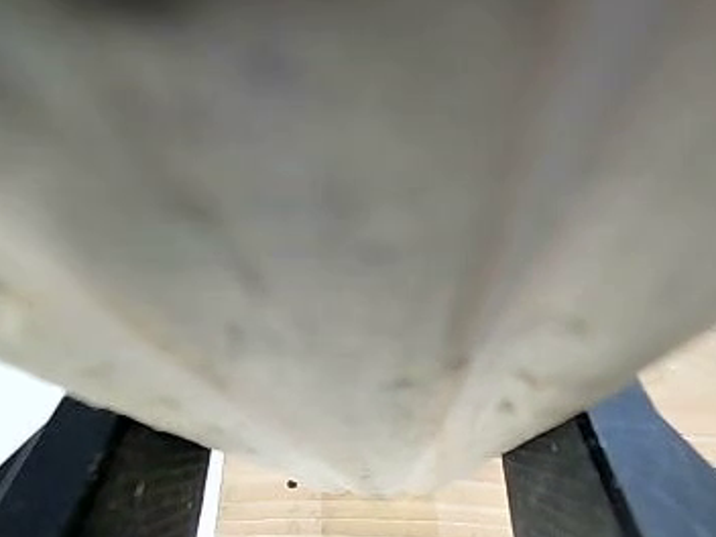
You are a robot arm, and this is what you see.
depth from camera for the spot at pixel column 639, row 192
around 40 mm
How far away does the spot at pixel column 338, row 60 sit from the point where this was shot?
around 33 mm
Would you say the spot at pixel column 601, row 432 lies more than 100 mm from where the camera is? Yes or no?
no
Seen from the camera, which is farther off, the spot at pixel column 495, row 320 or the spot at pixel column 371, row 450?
the spot at pixel column 371, row 450
